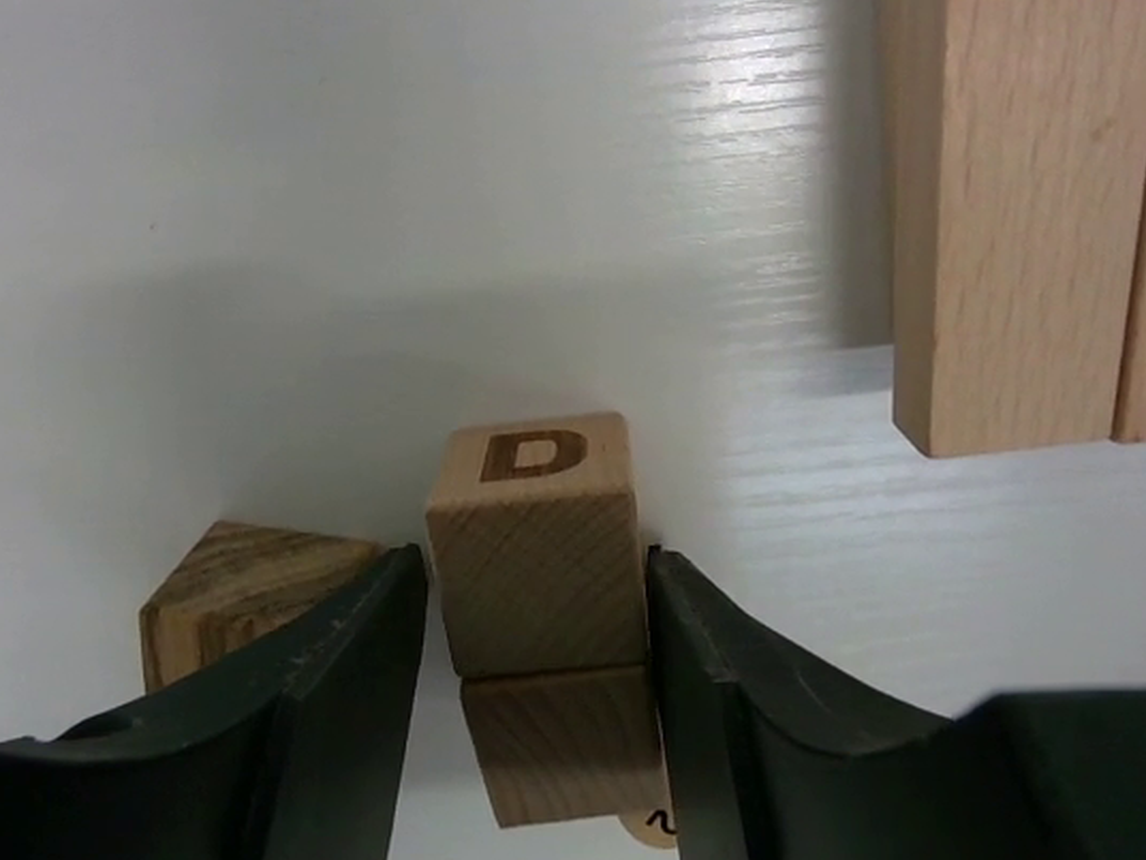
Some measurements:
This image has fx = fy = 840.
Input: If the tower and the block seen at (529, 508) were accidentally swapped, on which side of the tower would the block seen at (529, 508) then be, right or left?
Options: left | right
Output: right
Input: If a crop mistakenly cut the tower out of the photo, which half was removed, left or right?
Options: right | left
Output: right
